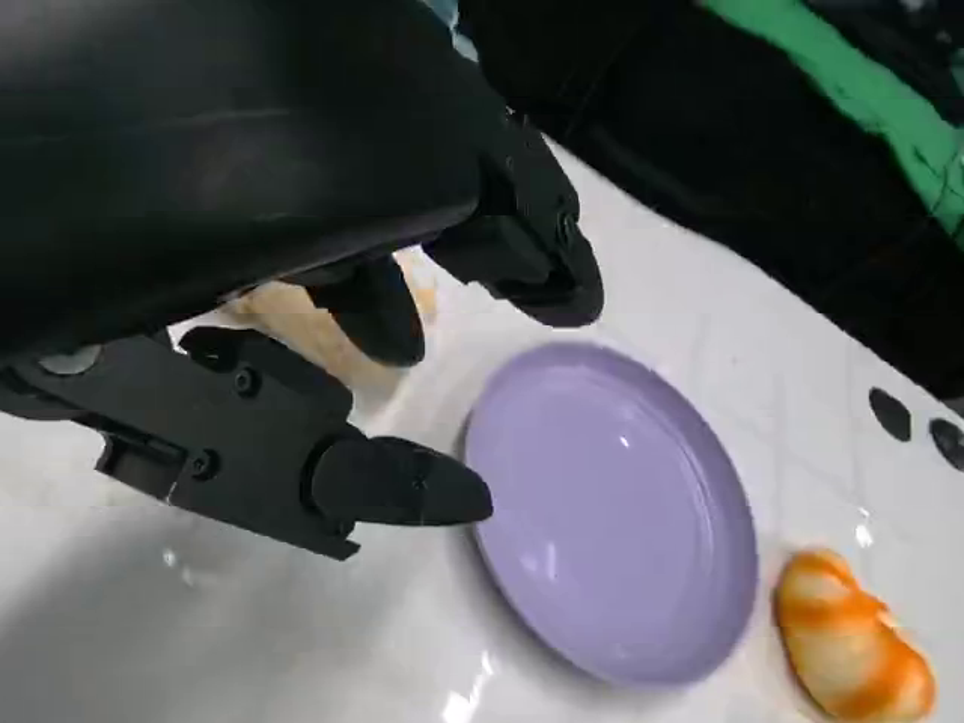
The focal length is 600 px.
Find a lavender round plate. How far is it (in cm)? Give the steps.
Location: (618, 543)
Edges: (588, 345), (637, 685)
Span in the image = √((637 - 588)² + (685 - 345)²) = 344 px
True span ≈ 19.2 cm
Depth = focal length · true span / span in the image = 600 · 19.2 / 344 = 33.5 cm
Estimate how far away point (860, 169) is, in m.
0.728
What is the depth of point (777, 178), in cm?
76.3
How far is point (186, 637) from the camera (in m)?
0.225
